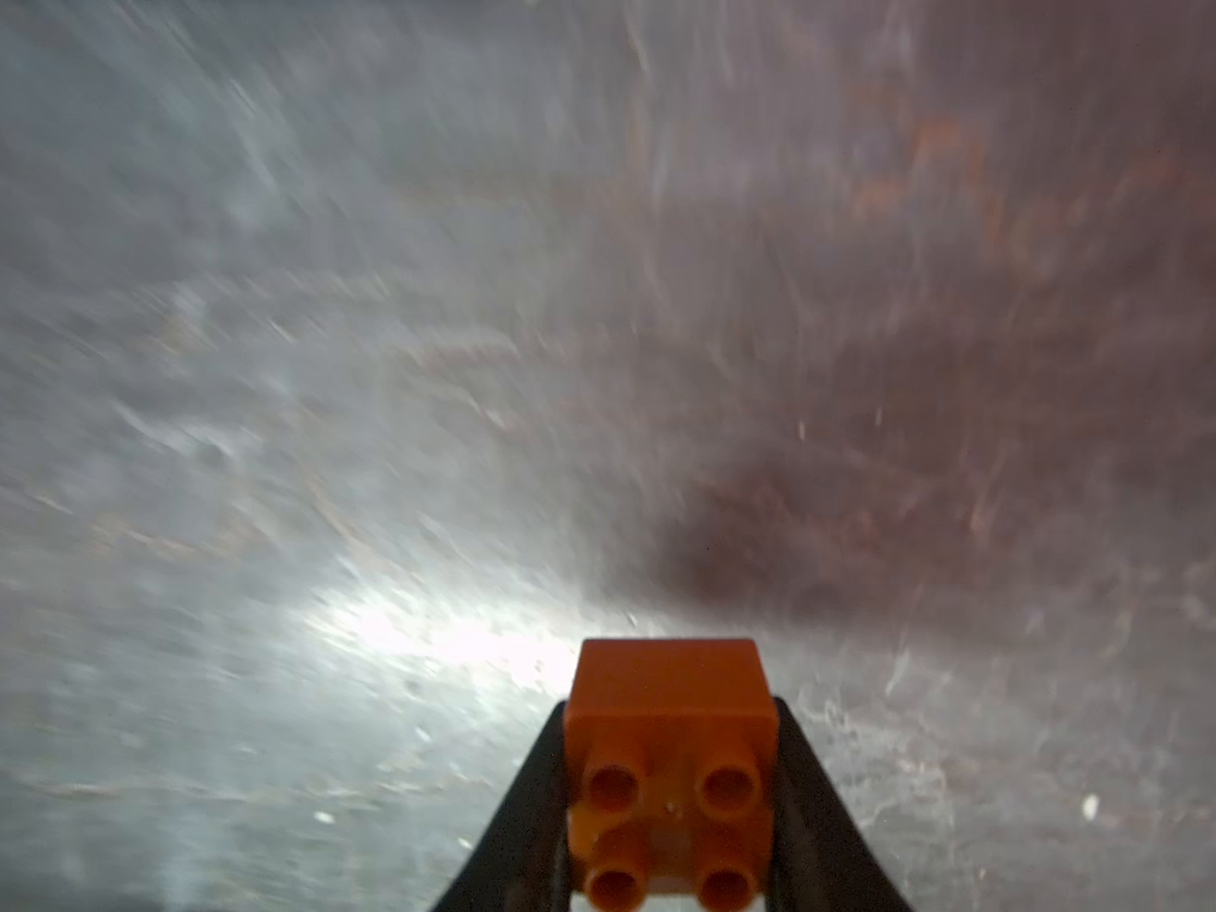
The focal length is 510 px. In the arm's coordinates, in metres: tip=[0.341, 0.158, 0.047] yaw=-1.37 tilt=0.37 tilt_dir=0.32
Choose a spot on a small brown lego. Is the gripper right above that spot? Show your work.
Small brown lego: at (672, 758)
Going straight down, the gripper lands at: (652, 733)
Gap right in the image ~ 0.004 m
Gap up in the image ~ 0.010 m, after correcting for the viewing angle (in raw pixels, the point is below the landing spot)
Image right, in the arm's axes = (cos(yaw), sin(yaw)) = (cos(-1.37), sin(-1.37)) = (0.199, -0.980)
Image up, in the arm's axes = (-sin(yaw), cos(yaw)) = (0.980, 0.199)
Move = gap right * image right + gap up * image up = 0.004 * (0.199, -0.980) + 0.010 * (0.980, 0.199) = (0.011, -0.002) m
New position = tip + move = (0.341, 0.158) + (0.011, -0.002) = (0.352, 0.156) m
Length of the move = sqrt(0.011**2 + (-0.002)**2) = 0.011 m
Lined up (within 0.02 m)? 0.011 < 0.02, so yes
